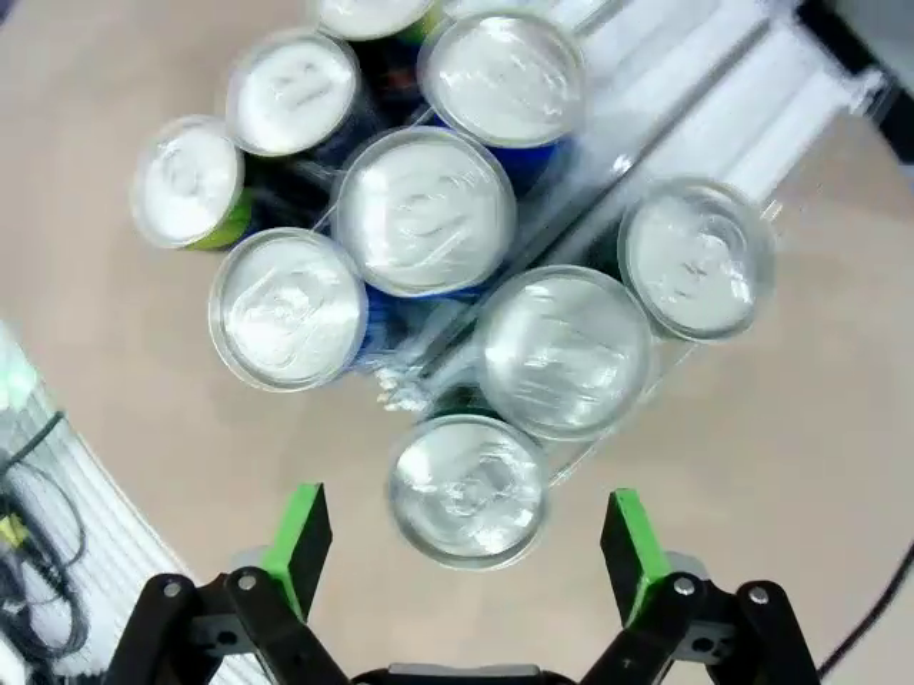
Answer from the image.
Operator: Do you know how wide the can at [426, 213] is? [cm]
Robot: 5.5 centimetres
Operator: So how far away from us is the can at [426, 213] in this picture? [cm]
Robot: 14.9 centimetres
